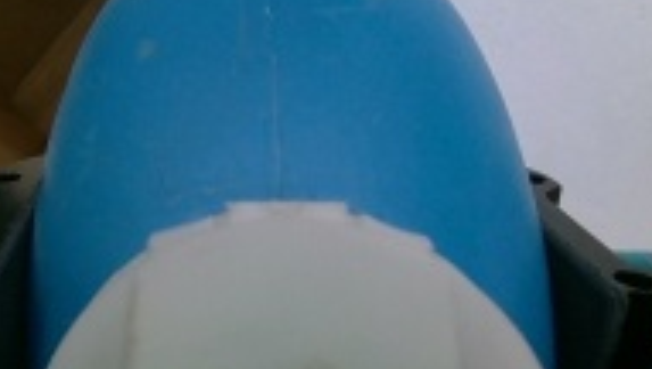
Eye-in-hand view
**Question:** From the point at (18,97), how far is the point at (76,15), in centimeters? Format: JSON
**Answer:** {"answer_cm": 6.3}

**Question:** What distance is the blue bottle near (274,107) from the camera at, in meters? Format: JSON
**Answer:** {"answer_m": 0.081}

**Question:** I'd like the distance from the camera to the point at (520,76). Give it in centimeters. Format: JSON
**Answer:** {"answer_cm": 43.8}

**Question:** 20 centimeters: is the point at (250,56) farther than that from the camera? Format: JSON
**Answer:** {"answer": false}

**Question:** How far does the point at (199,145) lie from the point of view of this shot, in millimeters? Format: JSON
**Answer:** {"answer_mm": 79}

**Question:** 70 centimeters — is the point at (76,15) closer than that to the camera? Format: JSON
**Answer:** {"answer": true}

